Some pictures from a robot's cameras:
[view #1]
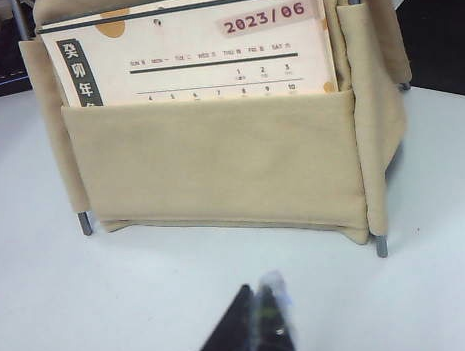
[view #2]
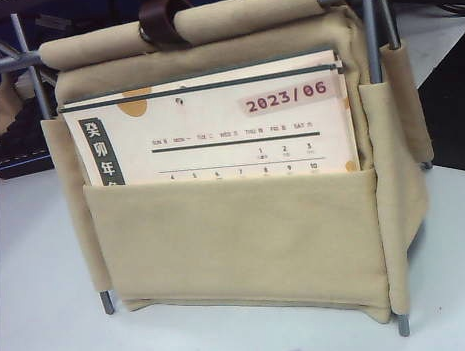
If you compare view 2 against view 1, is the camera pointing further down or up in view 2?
up
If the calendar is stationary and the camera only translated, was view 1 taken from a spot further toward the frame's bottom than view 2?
yes
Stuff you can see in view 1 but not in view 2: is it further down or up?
down
